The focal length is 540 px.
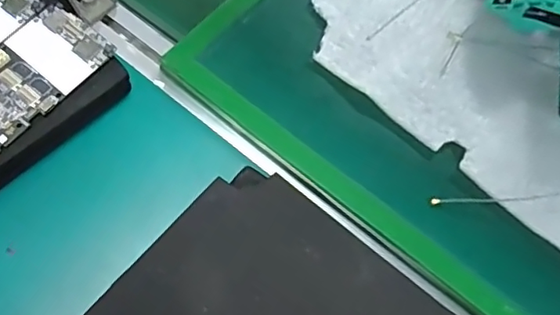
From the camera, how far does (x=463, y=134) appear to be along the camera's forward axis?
17.07 inches

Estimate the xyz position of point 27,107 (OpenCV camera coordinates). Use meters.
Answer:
(-0.174, -0.035, 0.348)

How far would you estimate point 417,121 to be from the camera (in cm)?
43.0

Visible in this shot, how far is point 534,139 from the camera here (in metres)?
0.44

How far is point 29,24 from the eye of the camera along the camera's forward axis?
378mm

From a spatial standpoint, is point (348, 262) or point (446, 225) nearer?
point (348, 262)

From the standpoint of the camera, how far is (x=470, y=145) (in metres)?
0.43

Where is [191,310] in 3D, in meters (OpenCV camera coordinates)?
(-0.054, 0.092, 0.322)

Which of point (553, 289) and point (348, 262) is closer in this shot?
point (348, 262)

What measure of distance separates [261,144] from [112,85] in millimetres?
118

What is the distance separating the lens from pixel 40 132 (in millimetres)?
348

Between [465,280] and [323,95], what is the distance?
156 millimetres

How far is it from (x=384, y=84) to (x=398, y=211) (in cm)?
9.8

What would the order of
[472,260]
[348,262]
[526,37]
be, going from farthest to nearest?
[526,37]
[472,260]
[348,262]

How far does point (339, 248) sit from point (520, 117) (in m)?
0.18

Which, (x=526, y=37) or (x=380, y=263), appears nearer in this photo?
(x=380, y=263)

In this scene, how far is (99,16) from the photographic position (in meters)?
0.44

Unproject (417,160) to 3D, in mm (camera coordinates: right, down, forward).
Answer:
(90, 2, 418)

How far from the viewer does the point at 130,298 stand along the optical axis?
31.6 centimetres

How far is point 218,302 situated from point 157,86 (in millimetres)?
181

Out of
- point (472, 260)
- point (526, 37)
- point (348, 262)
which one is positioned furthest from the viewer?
point (526, 37)

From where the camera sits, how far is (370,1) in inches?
18.62

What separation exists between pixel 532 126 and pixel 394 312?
185 millimetres
